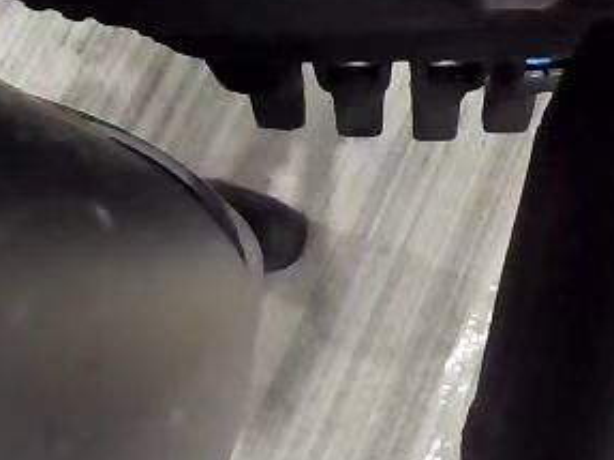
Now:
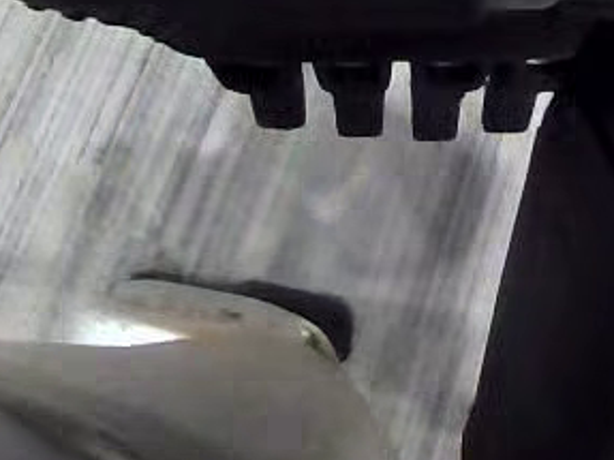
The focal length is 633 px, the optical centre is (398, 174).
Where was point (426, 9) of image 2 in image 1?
on the gripper
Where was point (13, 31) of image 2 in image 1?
out of view
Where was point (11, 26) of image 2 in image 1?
out of view
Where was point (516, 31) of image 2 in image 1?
on the gripper
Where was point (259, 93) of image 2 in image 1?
on the gripper
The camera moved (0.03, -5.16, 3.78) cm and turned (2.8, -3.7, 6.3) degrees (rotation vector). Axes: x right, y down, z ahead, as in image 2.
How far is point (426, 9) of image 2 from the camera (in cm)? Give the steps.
Same point in image 1: it moves with the camera, so can't triangulate
Depth ~ 6.5 cm
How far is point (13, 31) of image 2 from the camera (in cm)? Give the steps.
Same point in image 1: out of view, so can't triangulate
Depth ~ 54.4 cm
